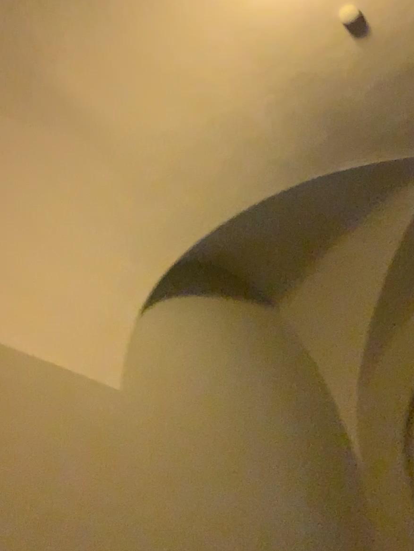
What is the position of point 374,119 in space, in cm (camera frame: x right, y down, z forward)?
(96, -89, 428)

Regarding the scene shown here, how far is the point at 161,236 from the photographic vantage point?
412 centimetres

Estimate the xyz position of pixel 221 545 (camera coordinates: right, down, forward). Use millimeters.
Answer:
(78, 1387, 3950)

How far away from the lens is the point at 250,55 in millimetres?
3756

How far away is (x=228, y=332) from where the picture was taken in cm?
500

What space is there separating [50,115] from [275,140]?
1.33 metres

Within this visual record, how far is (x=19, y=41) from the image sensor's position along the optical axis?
3220 mm

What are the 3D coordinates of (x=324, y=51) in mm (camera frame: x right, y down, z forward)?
(602, -1145, 3841)

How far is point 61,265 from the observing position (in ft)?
11.9

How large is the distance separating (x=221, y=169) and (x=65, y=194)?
953 millimetres

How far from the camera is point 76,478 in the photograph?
3290 millimetres

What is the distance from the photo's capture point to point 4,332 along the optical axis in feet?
10.8

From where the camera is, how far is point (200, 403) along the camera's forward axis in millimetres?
4343

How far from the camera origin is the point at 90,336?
3.72 meters
